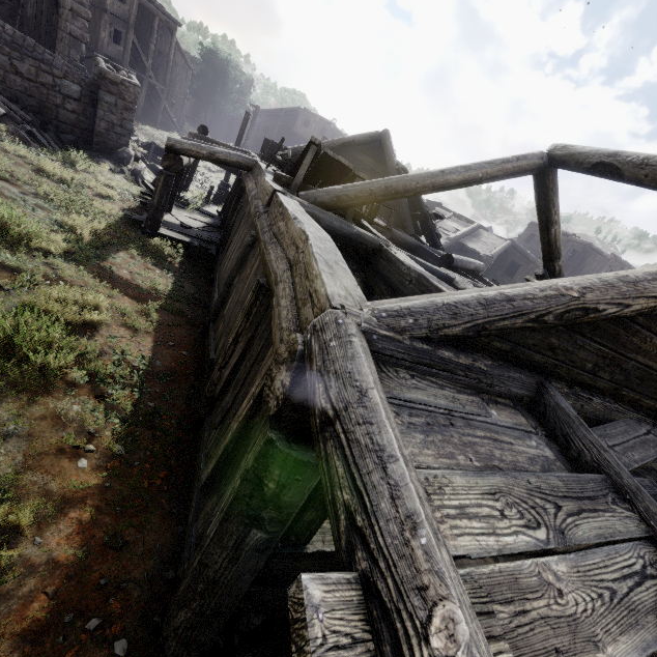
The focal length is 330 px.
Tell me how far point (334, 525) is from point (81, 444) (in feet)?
12.7

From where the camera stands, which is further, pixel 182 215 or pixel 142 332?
pixel 182 215

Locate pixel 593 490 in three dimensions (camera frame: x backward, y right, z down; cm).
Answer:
(-224, 178, 109)

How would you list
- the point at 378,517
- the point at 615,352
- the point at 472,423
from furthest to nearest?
the point at 615,352 → the point at 472,423 → the point at 378,517

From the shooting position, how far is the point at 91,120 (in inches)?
521

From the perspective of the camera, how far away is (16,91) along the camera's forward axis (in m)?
11.5

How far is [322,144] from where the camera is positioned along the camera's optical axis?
13.9 metres

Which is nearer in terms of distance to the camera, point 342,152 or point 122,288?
point 122,288

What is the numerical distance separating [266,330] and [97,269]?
17.7ft

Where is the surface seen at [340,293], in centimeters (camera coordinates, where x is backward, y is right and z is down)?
(-251, 9, -26)

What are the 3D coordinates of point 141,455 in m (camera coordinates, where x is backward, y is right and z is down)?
(-4.26, -2.41, 1.63)

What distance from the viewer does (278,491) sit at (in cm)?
229

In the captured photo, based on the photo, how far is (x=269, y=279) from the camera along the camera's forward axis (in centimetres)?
388

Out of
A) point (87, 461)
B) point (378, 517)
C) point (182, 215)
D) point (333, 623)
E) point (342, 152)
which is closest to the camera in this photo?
point (333, 623)

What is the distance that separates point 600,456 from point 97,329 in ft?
21.9

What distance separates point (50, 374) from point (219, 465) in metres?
2.97

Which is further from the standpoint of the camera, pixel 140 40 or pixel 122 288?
pixel 140 40

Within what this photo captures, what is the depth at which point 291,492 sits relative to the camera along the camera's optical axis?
2300 millimetres

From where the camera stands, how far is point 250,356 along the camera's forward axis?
3755 mm

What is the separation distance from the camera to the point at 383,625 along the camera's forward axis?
109cm

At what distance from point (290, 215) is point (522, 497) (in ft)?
12.2

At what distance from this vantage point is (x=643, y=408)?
13.1 ft

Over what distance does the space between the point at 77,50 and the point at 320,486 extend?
2388 centimetres
